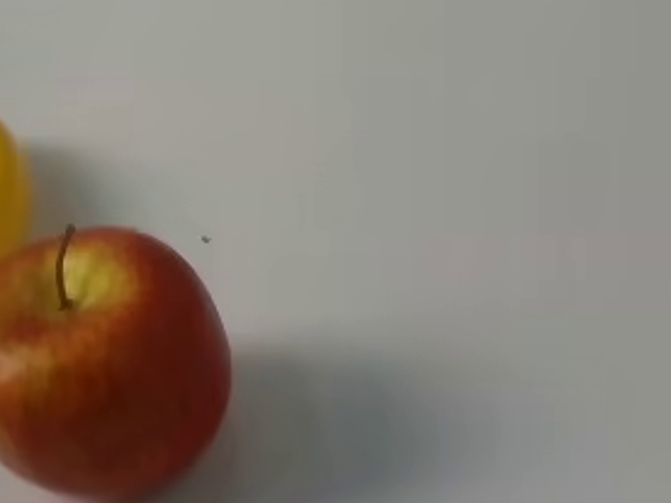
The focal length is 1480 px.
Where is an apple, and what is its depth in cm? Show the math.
Location: (88, 343)
Opposite edges: (32, 243), (155, 488)
Apparent span = √((155 − 32)² + (488 − 243)²) = 274 px
Real span ≈ 8.2 cm
Distance from the camera = focal length × real span / apparent span = 1480 × 8.2 / 274 = 44.3 cm
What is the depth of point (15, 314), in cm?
42.6
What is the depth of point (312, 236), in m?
0.54
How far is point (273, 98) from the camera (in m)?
0.59
